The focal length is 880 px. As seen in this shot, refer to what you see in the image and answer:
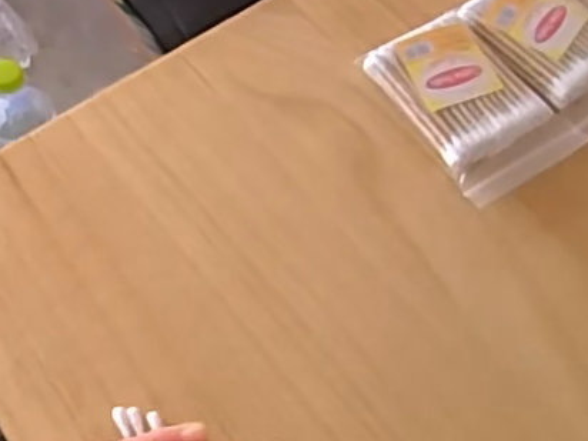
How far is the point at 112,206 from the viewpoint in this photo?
0.390m

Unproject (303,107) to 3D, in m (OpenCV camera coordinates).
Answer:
(0.005, -0.054, 0.419)

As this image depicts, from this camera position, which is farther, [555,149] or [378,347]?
[555,149]

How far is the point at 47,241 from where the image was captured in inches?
15.01

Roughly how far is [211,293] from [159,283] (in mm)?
23

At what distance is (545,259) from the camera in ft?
1.241

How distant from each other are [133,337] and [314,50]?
0.555ft

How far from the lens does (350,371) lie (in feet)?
1.163

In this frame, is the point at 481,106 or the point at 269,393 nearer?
the point at 269,393

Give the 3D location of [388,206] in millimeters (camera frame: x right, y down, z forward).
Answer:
(43, -6, 393)

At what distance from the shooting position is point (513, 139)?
1.324 ft

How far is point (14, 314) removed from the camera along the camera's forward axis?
36.5cm

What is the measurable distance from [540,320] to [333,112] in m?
0.137

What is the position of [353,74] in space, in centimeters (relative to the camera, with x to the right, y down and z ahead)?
(2.9, -7.0, 42.3)

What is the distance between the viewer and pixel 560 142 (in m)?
0.402

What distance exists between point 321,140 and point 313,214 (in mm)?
40

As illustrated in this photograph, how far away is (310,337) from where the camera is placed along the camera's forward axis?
0.361 meters

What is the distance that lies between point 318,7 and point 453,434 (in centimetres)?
22.6

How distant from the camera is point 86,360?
356mm

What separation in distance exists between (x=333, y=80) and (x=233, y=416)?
170mm

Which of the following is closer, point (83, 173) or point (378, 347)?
point (378, 347)
